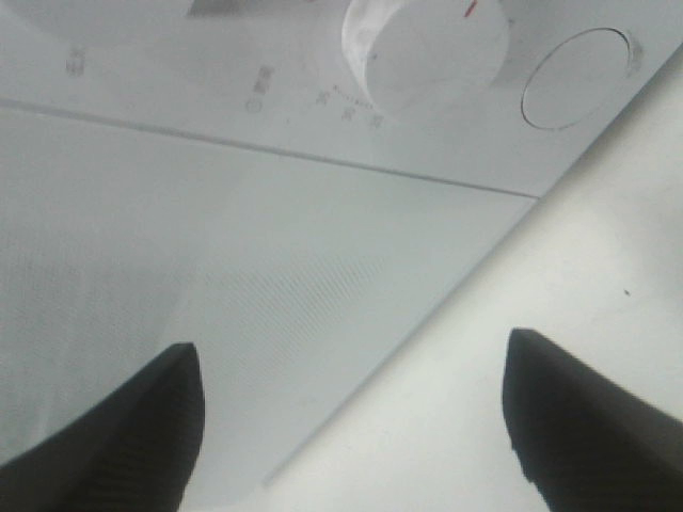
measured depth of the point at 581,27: 0.147 m
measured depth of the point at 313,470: 0.332 m
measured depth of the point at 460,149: 0.173 m
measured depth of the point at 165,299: 0.198 m
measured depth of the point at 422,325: 0.271 m
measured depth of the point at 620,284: 0.193 m
